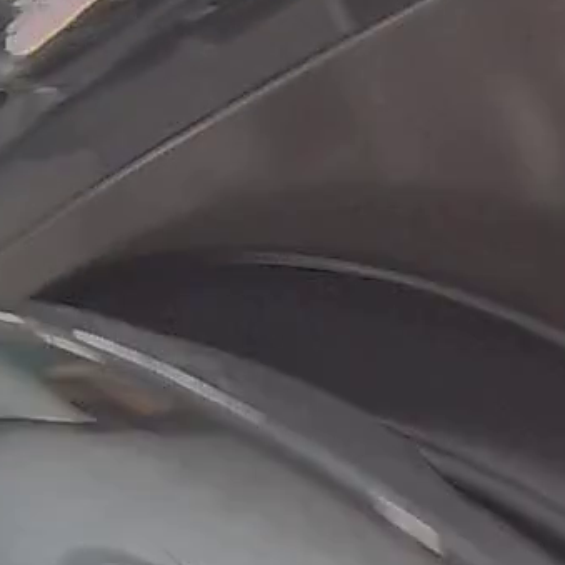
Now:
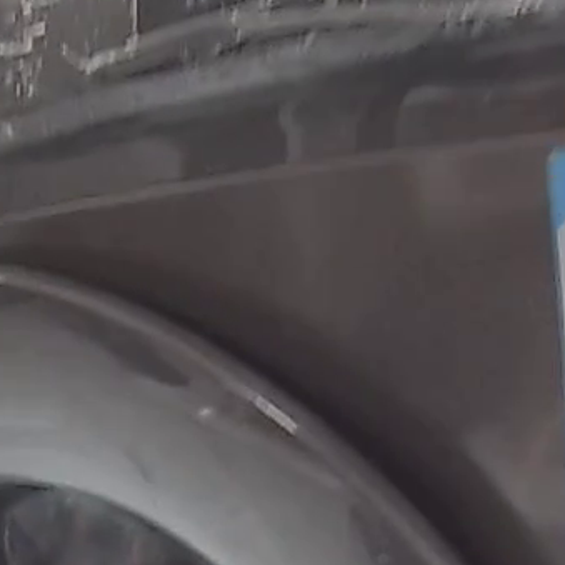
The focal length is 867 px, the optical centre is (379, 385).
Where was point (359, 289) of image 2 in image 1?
[557, 143]
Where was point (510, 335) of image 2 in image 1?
out of view
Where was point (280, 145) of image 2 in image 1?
out of view
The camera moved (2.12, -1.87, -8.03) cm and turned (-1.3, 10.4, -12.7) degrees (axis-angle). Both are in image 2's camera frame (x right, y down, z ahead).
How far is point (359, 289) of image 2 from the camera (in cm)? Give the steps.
In image 1: (557, 143)
Lens distortion: too large to triangulate
Depth by eye ≈ 25.3 cm
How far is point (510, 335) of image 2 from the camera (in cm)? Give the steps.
In image 1: out of view, so can't triangulate
Depth by eye ≈ 23.9 cm
